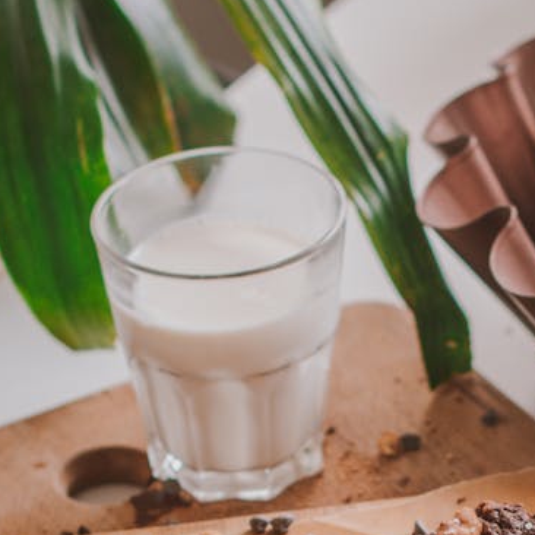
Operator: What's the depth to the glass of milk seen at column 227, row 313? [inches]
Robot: Depth: 35.7 in.
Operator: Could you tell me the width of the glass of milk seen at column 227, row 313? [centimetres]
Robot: Approximately 7.6 cm.
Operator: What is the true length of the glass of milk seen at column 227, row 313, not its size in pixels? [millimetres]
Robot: 120 mm end to end.
